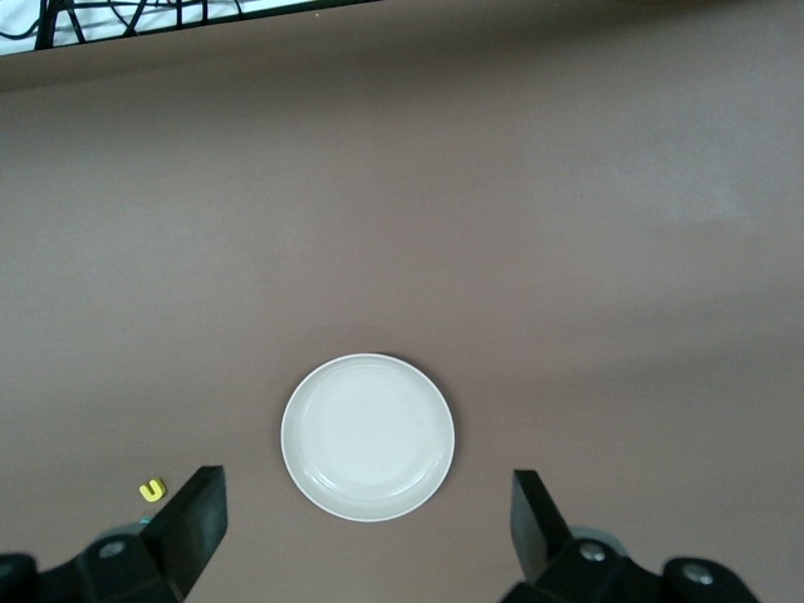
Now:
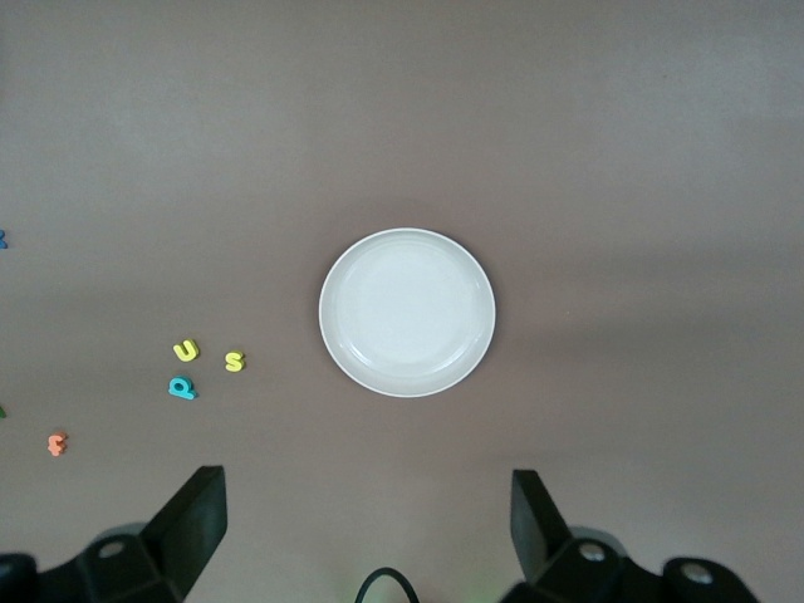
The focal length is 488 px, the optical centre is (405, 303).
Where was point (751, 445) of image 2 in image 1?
[737, 541]
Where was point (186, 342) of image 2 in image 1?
[152, 481]
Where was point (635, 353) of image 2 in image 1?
[600, 455]
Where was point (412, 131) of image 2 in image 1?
[358, 263]
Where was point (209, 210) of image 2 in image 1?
[172, 350]
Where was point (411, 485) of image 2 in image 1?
out of view
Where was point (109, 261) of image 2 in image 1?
[76, 407]
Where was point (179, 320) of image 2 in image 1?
[145, 460]
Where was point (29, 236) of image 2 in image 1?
out of view
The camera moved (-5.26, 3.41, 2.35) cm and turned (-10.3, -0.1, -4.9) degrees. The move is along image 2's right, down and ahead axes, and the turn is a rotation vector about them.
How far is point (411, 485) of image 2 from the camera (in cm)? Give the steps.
Match in image 1: out of view, so can't triangulate
Depth by eye ≈ 63.0 cm
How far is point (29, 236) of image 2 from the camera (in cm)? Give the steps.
Match in image 1: out of view, so can't triangulate
Depth by eye ≈ 56.0 cm
